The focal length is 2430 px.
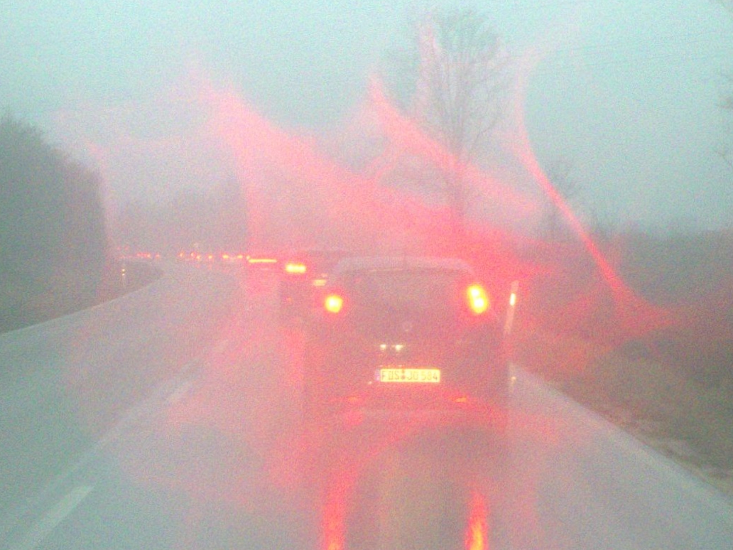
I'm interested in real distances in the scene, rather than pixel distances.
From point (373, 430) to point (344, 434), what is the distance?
0.23m

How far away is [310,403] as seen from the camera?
1854 cm

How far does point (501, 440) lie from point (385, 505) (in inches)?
40.0

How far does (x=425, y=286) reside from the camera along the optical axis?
18.9 metres

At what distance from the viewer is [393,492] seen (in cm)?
1857

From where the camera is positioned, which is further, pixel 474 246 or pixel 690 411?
pixel 690 411

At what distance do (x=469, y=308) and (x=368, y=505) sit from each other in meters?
1.68

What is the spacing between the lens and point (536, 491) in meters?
18.5

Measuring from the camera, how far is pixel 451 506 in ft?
61.1

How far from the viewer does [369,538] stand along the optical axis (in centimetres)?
1866

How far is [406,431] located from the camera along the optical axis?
18.6m

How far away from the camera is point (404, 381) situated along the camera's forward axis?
1861cm

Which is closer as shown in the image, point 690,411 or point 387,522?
point 387,522

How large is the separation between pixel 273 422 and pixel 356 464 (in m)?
0.71

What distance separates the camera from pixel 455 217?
18.6 m

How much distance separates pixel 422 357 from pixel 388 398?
405mm

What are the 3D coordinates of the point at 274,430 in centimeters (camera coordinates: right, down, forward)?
(-70, 118, 1858)

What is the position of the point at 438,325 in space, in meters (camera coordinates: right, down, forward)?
(0.55, 0.38, 18.65)

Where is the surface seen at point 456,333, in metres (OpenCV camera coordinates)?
(0.69, 0.45, 18.62)

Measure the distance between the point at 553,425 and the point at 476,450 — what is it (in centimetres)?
62

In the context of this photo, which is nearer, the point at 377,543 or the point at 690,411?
the point at 377,543
